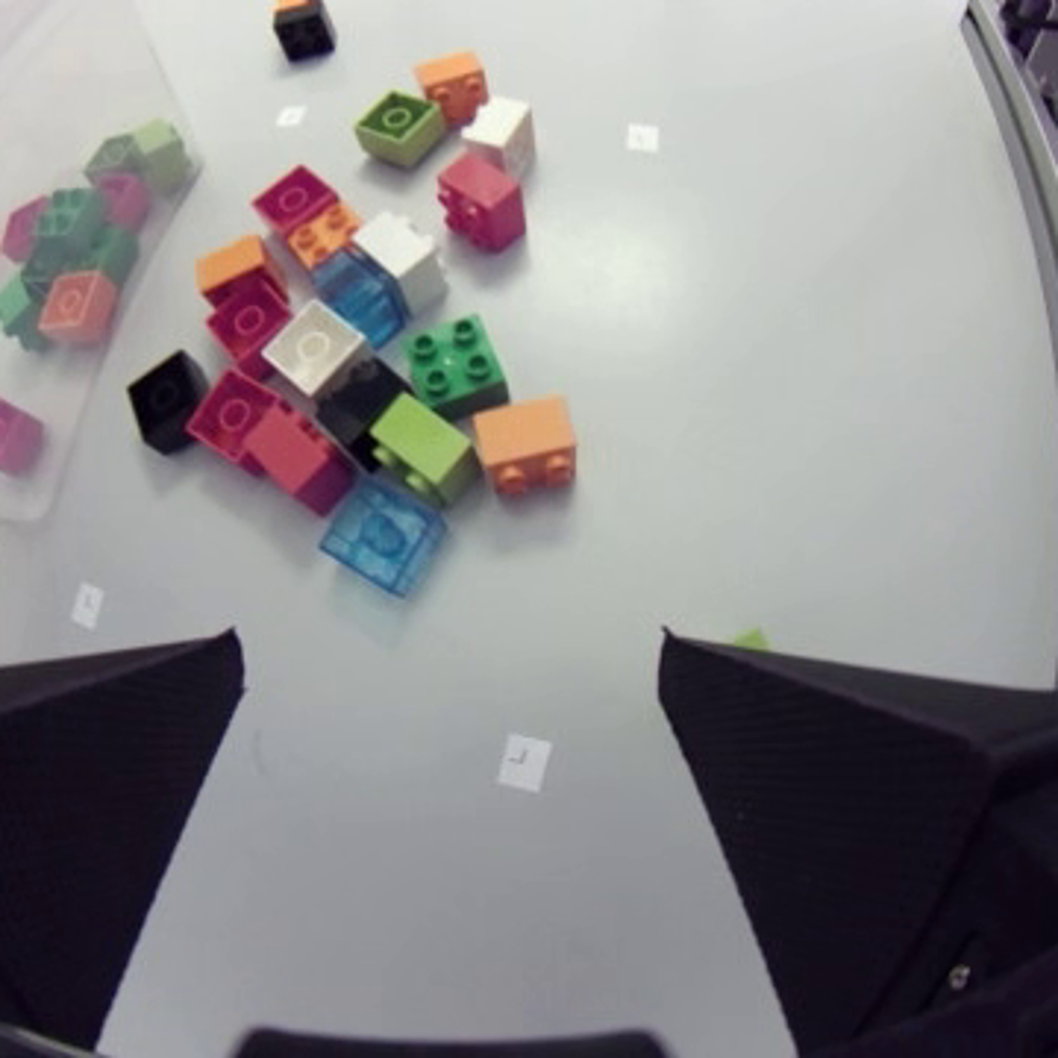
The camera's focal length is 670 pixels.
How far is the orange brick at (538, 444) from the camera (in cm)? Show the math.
Physical size ≈ 3.1 cm
Edge pixels: (483, 458), (574, 435)
Size in the image = √((574 − 483)² + (458 − 435)²) = 94 px
Distance = focal length × physical size / size in the image = 670 × 3.1 / 94 = 22.1 cm
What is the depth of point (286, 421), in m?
0.237
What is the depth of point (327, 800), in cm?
22.4
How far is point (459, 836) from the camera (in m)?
0.212
